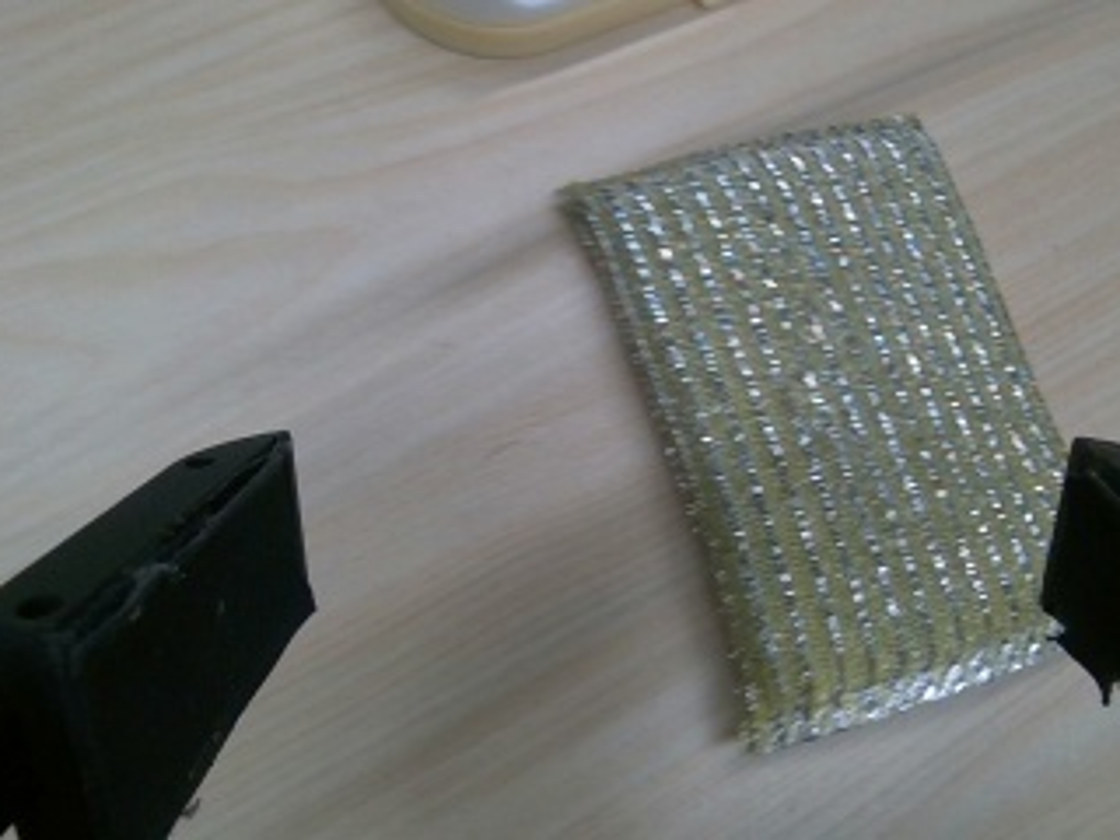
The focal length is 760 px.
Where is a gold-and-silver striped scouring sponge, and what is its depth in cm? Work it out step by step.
Pixel: (866, 449)
Endpoints: (752, 144), (939, 698)
Span in pixels = √((939 - 752)² + (698 - 144)²) = 585 px
True span ≈ 13.6 cm
Distance from the camera = focal length × true span / span in pixels = 760 × 13.6 / 585 = 17.7 cm
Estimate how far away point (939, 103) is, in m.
0.206
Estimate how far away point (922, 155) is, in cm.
19.8
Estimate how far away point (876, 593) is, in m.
0.161
